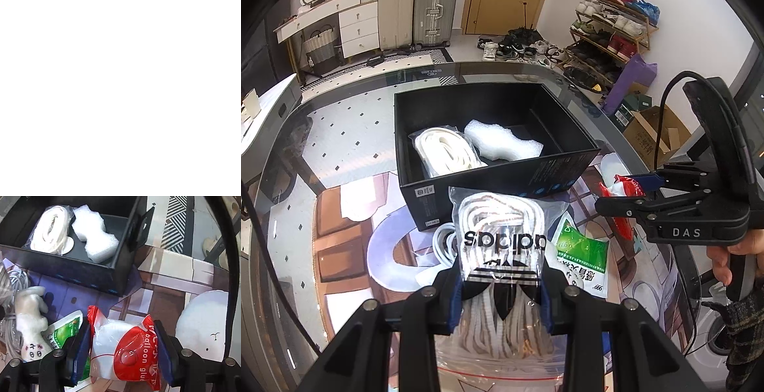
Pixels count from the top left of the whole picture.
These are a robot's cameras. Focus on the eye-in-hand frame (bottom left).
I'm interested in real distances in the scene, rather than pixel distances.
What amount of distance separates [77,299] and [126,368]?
0.107 meters

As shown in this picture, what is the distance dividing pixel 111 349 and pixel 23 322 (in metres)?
0.102

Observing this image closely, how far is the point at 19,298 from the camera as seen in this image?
0.138 m

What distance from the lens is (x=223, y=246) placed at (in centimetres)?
35.3

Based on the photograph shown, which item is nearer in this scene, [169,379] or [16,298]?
[169,379]

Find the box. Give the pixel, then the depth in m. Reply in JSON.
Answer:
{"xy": [75, 266], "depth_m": 0.120}

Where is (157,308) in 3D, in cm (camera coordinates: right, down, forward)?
(4.2, 1.7, 16.6)

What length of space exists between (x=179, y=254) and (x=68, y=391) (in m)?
0.219

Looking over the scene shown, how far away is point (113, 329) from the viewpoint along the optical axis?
0.108 m

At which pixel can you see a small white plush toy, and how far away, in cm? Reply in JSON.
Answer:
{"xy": [31, 313], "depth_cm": 14.1}

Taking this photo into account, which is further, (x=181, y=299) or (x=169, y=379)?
(x=181, y=299)

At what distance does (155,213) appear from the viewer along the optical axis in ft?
2.382

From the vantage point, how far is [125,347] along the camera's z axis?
0.101 m

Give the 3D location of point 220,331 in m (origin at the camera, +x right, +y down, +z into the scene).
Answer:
(0.120, 0.047, 0.150)

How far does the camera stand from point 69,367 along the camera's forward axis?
0.236 ft

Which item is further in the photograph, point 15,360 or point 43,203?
point 43,203

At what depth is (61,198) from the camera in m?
0.187

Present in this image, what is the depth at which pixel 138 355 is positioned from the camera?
0.096 meters

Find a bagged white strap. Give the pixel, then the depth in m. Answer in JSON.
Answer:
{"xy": [51, 234], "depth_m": 0.186}

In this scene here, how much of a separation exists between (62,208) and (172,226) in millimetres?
649
